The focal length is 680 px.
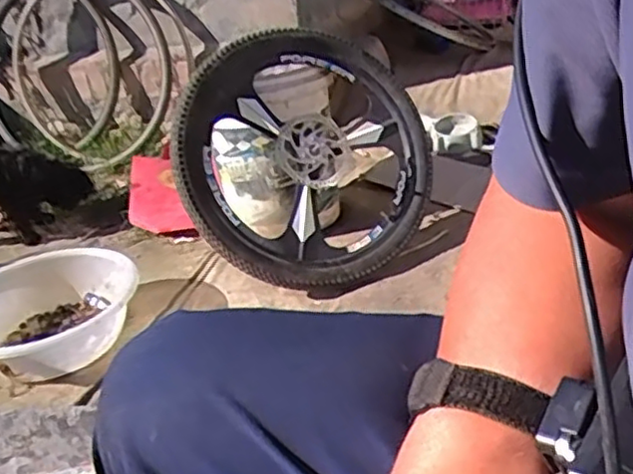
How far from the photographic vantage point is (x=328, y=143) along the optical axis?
1.35 meters

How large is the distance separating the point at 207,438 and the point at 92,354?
944 mm

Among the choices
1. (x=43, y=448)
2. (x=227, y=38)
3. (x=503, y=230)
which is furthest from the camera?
(x=227, y=38)

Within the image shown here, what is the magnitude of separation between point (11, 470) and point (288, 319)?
773mm

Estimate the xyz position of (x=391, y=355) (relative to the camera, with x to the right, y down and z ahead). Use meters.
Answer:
(0.039, 0.062, 0.359)

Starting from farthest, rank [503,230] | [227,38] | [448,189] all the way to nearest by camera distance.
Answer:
[227,38], [448,189], [503,230]

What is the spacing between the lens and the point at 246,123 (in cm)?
140.5

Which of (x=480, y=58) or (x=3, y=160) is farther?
(x=480, y=58)

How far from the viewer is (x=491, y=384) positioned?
289 mm

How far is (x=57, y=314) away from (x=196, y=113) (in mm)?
493

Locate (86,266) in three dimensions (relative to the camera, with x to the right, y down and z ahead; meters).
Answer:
(-0.454, 0.058, 1.375)

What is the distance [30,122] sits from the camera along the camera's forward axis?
96.85 inches

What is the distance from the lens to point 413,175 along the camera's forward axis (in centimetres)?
139.8

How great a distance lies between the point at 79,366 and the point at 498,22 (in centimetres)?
177.0

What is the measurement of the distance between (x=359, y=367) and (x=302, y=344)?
0.03 m

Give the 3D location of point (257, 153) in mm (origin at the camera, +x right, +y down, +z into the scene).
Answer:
(-122, -174, 1436)

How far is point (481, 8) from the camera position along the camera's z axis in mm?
2313

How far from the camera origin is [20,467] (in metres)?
0.98

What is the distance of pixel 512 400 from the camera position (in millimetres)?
284

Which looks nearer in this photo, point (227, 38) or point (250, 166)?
point (250, 166)

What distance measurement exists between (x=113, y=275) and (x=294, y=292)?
0.37 meters

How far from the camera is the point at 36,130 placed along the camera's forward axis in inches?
97.96

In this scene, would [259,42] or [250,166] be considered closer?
[259,42]
